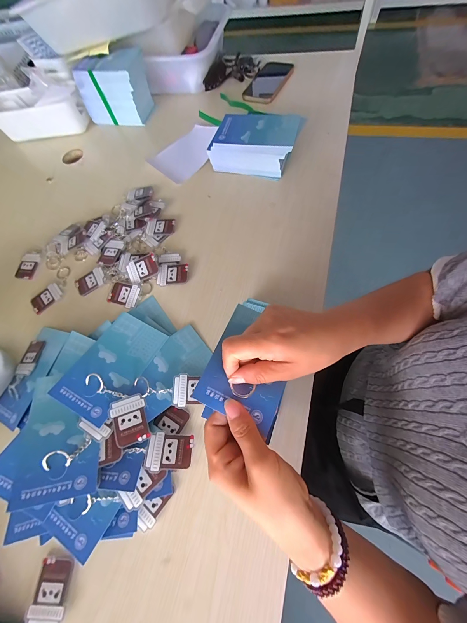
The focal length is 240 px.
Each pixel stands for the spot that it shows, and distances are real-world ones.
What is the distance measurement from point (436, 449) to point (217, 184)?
488 mm

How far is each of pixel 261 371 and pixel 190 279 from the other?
21.7 cm

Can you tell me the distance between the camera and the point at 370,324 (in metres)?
0.234

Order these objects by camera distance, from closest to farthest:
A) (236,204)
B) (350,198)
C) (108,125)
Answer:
(236,204) < (108,125) < (350,198)

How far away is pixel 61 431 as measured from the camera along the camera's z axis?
27.5cm

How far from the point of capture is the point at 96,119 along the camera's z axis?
1.945 feet

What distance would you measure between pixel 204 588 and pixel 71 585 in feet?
0.462

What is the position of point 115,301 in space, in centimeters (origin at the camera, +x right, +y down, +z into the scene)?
(-18.9, -1.6, 38.5)

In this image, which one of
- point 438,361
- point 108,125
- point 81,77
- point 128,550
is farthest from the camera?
point 108,125

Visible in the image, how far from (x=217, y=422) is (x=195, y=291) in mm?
210

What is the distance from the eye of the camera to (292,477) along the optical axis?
197 millimetres

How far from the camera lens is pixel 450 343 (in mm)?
225

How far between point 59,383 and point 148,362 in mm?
106

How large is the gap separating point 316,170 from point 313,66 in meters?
0.413

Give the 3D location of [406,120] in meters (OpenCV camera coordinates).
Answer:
(1.163, -1.281, 1.618)

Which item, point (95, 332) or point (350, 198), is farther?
point (350, 198)

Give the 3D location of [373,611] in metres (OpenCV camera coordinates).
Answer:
(0.109, 0.233, 0.187)

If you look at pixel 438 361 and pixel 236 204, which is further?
pixel 236 204

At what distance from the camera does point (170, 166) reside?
507 mm

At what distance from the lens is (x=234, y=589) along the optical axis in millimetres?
245

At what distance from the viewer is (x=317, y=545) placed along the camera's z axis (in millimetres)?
180

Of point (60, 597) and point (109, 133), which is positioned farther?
point (109, 133)

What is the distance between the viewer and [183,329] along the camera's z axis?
0.349 metres
